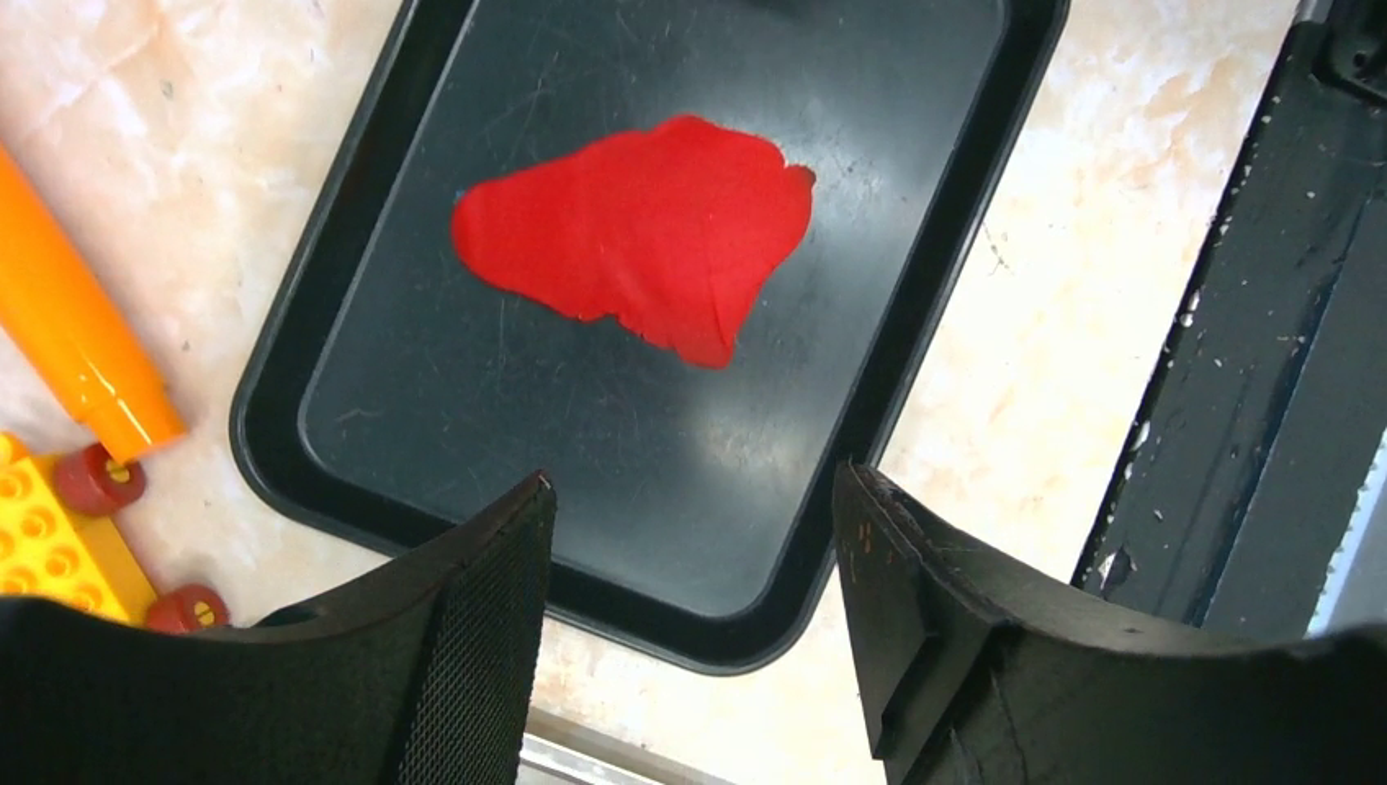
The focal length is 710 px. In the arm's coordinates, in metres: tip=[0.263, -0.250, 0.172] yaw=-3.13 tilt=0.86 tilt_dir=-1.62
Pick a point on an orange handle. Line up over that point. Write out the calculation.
Orange handle: pixel (64, 326)
Going straight down, the gripper lands at: (677, 433)
Offset right in the picture ≈ -0.222 m
Offset up in the picture ≈ 0.041 m
Picture right, in the arm's axes = (cos(yaw), sin(yaw)) = (cos(-3.13), sin(-3.13)) = (-1.000, -0.012)
Picture up, in the arm's axes = (-sin(yaw), cos(yaw)) = (0.012, -1.000)
Move = offset right × picture right + offset up × picture up = -0.222 × (-1.000, -0.012) + 0.041 × (0.012, -1.000) = (0.222, -0.038) m
New position = tip + move = (0.263, -0.250) + (0.222, -0.038) = (0.485, -0.288) m
Length of the move = √(0.222² + (-0.038)²) = 0.225 m
Already lined up (within 0.02 m)? 0.225 ≥ 0.02, so no
